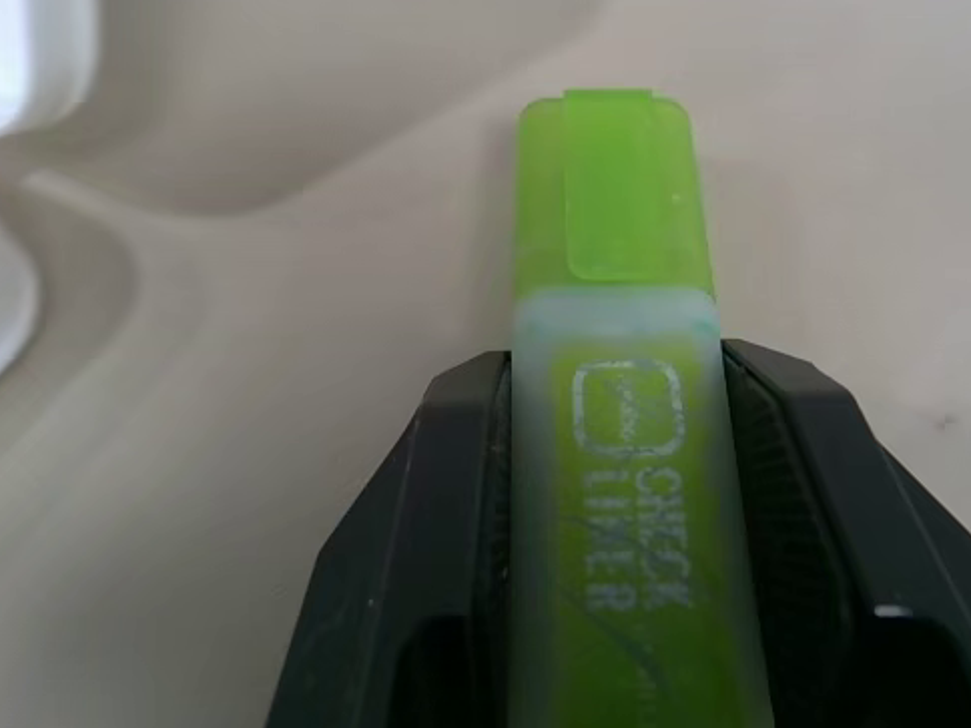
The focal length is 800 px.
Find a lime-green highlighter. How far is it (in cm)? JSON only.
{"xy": [616, 349], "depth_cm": 8.5}
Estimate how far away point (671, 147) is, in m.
0.10
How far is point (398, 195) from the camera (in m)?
0.12
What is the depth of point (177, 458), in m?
0.10
